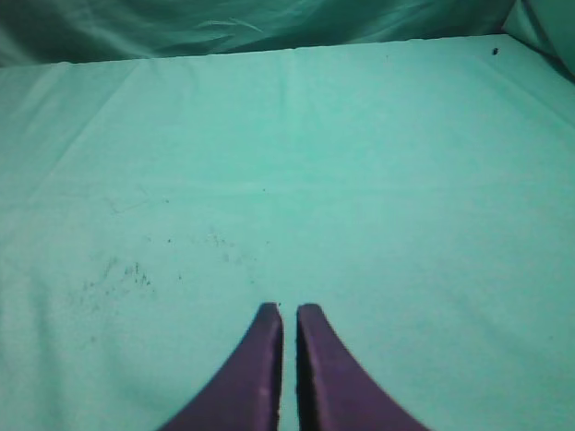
Input: So which is further, point (x=53, y=418) or point (x=281, y=92)?
(1) point (x=281, y=92)
(2) point (x=53, y=418)
Output: 1
Input: Depth to point (x=383, y=240), please.
(1) 62.7 cm
(2) 33.0 cm
Output: 2
Input: Tell me which of point (x=286, y=325) and point (x=472, y=55) sits nearer to the lens.
(1) point (x=286, y=325)
(2) point (x=472, y=55)
Output: 1
